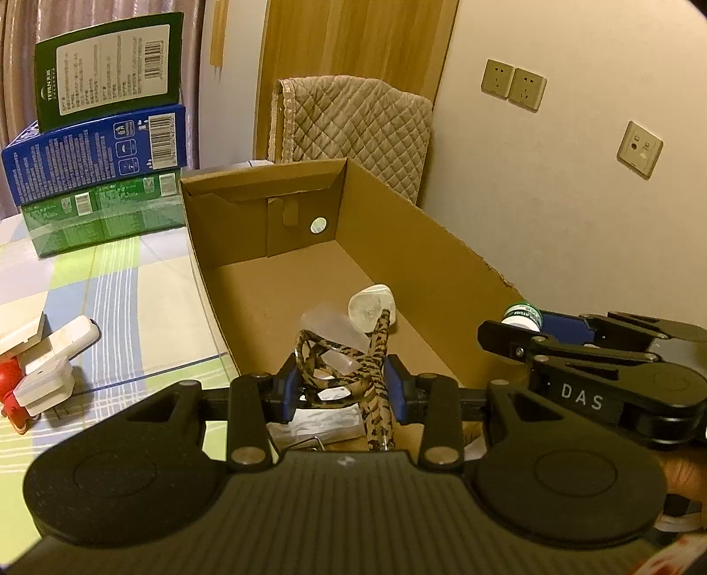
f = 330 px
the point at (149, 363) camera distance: 28cm
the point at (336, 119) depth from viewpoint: 64cm
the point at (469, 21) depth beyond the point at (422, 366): 28cm
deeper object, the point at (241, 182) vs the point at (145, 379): The point at (241, 182)
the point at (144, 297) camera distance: 34cm
